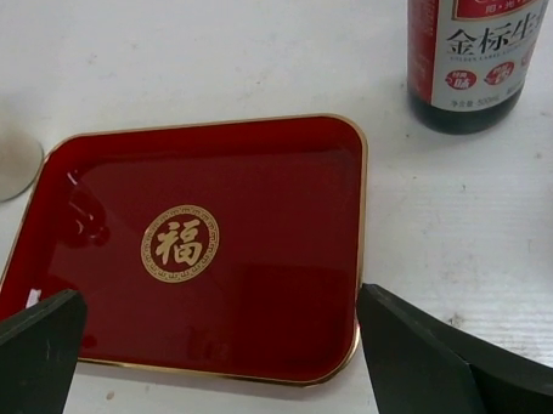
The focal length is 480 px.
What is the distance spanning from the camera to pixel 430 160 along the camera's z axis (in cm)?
30.1

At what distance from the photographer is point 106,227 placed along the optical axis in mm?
332

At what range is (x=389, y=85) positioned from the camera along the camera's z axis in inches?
13.21

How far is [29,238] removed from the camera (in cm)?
32.6

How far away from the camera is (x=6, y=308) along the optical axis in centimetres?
30.4

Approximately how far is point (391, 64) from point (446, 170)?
93mm

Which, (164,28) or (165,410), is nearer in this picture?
(165,410)

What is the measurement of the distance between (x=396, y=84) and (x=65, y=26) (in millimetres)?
333

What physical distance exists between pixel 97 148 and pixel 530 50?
11.28 inches

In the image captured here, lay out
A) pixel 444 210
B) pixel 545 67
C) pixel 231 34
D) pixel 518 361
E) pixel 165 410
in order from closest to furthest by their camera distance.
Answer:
pixel 518 361
pixel 165 410
pixel 444 210
pixel 545 67
pixel 231 34

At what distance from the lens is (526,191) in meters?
0.278

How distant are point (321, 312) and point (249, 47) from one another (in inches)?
8.81

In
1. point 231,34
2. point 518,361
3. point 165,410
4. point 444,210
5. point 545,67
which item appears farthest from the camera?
point 231,34

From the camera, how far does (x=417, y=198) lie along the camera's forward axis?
29.1 centimetres

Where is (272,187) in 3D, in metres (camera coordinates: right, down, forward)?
(-0.003, -0.012, 0.315)

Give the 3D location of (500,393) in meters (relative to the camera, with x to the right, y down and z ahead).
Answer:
(0.033, 0.028, 0.071)

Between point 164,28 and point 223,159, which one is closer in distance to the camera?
point 223,159

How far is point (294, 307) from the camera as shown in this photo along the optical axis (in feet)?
0.896

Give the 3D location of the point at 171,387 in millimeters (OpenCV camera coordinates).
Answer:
(-61, 106, 269)

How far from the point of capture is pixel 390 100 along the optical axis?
0.329 metres

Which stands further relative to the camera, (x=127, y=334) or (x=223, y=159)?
(x=223, y=159)

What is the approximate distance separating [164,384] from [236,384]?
0.044 m

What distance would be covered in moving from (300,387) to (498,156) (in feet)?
0.579
